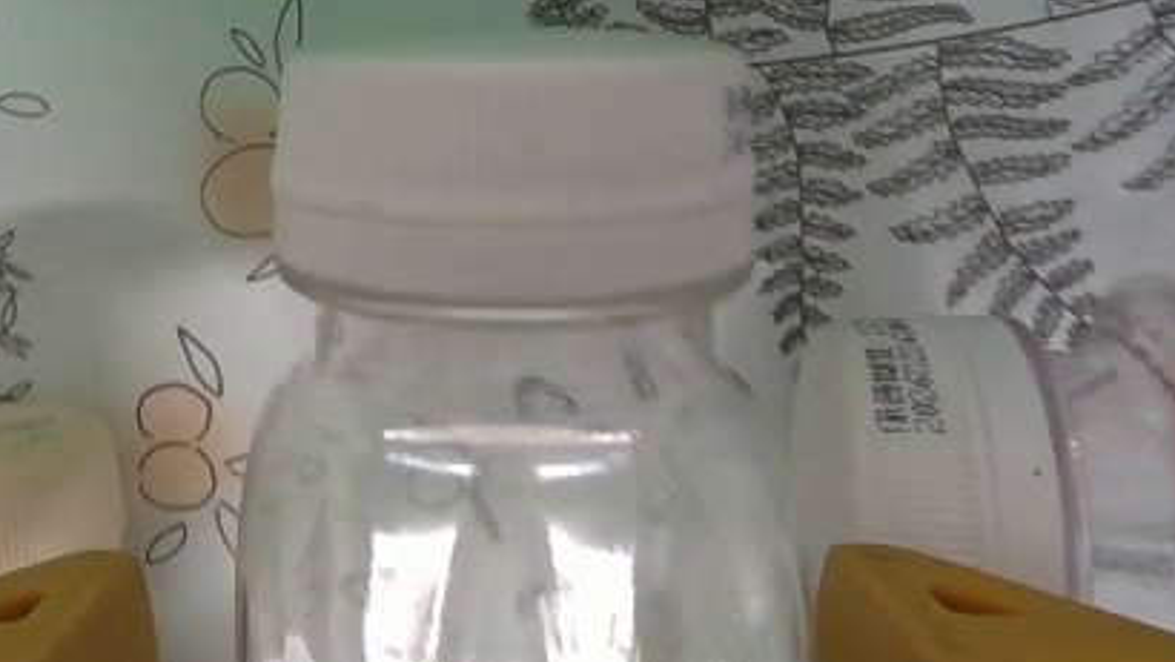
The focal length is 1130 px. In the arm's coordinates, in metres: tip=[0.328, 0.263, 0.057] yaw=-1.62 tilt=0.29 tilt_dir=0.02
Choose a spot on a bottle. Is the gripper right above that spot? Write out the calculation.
Bottle: pixel (523, 608)
Where the gripper would land: (485, 609)
Gap right in the image: about 0.003 m
Gap up in the image: about 0.002 m
Image right, in the arm's axes = (cos(yaw), sin(yaw)) = (cos(-1.62), sin(-1.62)) = (-0.049, -0.999)
Image up, in the arm's axes = (-sin(yaw), cos(yaw)) = (0.999, -0.049)
Move = gap right * image right + gap up * image up = 0.003 * (-0.049, -0.999) + 0.002 * (0.999, -0.049) = (0.002, -0.003) m
Target = tip + move = (0.328, 0.263) + (0.002, -0.003) = (0.330, 0.260) m
Length of the move = sqrt(0.002^2 + (-0.003)^2) = 0.004 m
Lined up (within 0.02 m)? 0.004 < 0.02, so yes
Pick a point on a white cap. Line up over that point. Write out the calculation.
White cap: pixel (543, 164)
Where the gripper would land: (485, 609)
Gap right in the image: about 0.004 m
Gap up in the image: about 0.038 m
Image right, in the arm's axes = (cos(yaw), sin(yaw)) = (cos(-1.62), sin(-1.62)) = (-0.049, -0.999)
Image up, in the arm's axes = (-sin(yaw), cos(yaw)) = (0.999, -0.049)
Move = gap right * image right + gap up * image up = 0.004 * (-0.049, -0.999) + 0.038 * (0.999, -0.049) = (0.038, -0.006) m
Target = tip + move = (0.328, 0.263) + (0.038, -0.006) = (0.366, 0.257) m
Length of the move = sqrt(0.038^2 + (-0.006)^2) = 0.038 m
Lined up before moving (within 0.02 m)? 0.038 >= 0.02, so no
